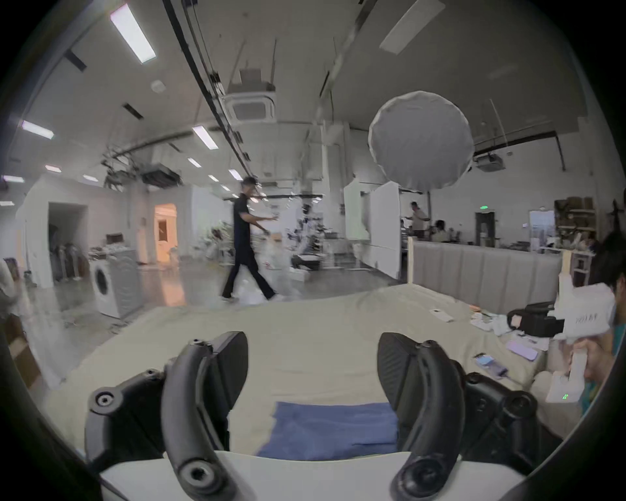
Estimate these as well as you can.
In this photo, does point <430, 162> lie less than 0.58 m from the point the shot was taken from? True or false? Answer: false
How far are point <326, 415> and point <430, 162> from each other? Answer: Point <326, 415> and point <430, 162> are 1.61 m apart.
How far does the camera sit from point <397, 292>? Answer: The distance from the camera to point <397, 292> is 1.21 m.
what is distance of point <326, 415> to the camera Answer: Point <326, 415> is at a depth of 0.34 m.
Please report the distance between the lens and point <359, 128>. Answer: Point <359, 128> sits 6.12 m from the camera.
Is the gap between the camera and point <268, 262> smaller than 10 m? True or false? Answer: true
